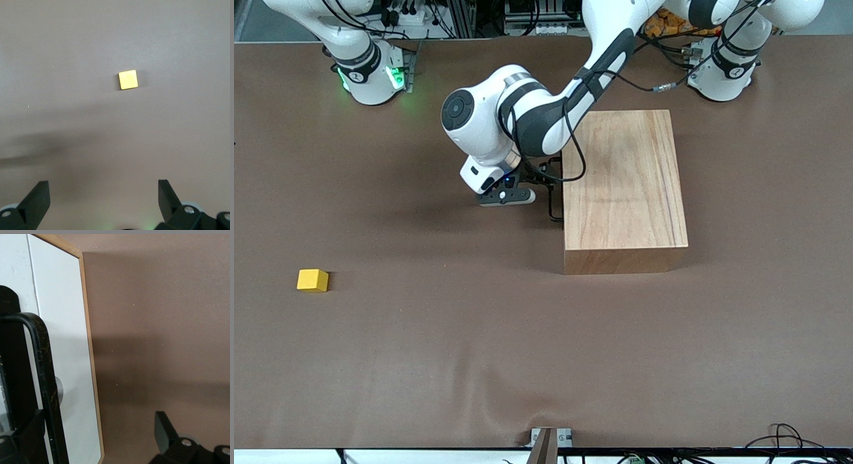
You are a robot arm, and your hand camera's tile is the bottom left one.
Operator: Calculate the distance from the drawer seen at (x=60, y=354) to the black loop handle seen at (x=46, y=378). Measure in metres.
Robot: 0.082 m.
Operator: Please tell me the depth of the black loop handle seen at (x=46, y=378) as seen from the camera. Measure in metres.
Robot: 0.139 m.
Operator: Where along the depth axis is pixel (x=176, y=285), counting from the camera in metres?
Robot: 0.245 m.
